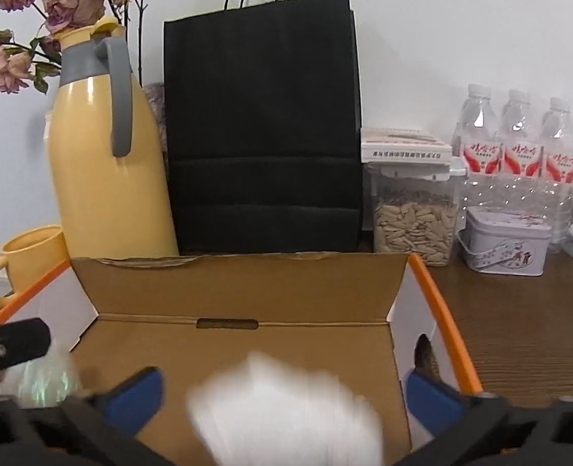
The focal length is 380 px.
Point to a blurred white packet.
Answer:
[289,418]

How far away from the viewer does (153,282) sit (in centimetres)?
33.2

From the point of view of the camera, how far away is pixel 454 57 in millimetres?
456

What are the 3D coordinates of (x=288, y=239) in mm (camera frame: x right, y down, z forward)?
(2, 8, 482)

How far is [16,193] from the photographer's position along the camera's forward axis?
739mm

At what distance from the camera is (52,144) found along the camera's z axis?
363 millimetres

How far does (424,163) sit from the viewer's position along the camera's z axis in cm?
37.5

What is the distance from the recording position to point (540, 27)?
399 millimetres

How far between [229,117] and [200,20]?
0.465 ft

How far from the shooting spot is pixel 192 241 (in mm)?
519

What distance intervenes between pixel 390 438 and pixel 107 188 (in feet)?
1.147

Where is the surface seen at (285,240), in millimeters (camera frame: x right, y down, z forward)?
(-1, 9, 484)

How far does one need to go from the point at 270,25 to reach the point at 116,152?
231mm

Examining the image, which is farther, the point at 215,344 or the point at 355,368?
the point at 215,344

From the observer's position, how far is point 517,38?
1.369 ft

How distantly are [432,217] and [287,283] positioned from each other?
203mm

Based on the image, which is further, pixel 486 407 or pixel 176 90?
pixel 176 90

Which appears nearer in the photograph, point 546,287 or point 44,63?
point 546,287
